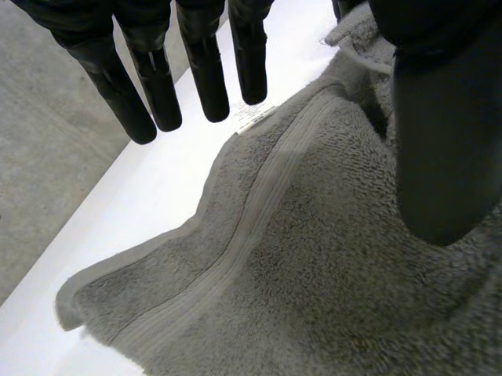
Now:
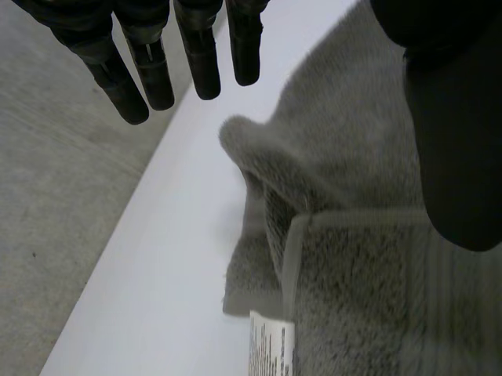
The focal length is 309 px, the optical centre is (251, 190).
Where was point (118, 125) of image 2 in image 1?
[99, 113]
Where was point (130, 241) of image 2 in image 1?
[90, 218]
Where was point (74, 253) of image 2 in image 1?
[38, 221]
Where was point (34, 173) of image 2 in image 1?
[12, 143]
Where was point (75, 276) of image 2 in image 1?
[35, 242]
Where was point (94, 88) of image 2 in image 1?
[82, 77]
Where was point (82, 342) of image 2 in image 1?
[31, 300]
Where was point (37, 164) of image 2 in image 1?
[16, 135]
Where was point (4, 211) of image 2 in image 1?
out of view
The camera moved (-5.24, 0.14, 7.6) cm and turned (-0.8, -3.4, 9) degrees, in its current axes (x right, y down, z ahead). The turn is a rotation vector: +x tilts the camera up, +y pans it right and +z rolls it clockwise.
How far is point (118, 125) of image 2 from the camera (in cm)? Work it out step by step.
In image 1: (99, 113)
Lens distortion: small
Without the rotation = (99, 113) rotated by (0.8, 3.4, -9) degrees = (111, 133)
Parallax in y = 133 - 125 = 8 px, too small to triangulate
Depth ≈ 60.3 cm
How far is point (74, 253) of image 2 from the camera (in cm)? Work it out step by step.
In image 1: (38, 221)
Lens distortion: small
Without the rotation = (38, 221) rotated by (0.8, 3.4, -9) degrees = (71, 246)
Parallax in y = 246 - 253 = -7 px, too small to triangulate
Depth ≈ 55.6 cm
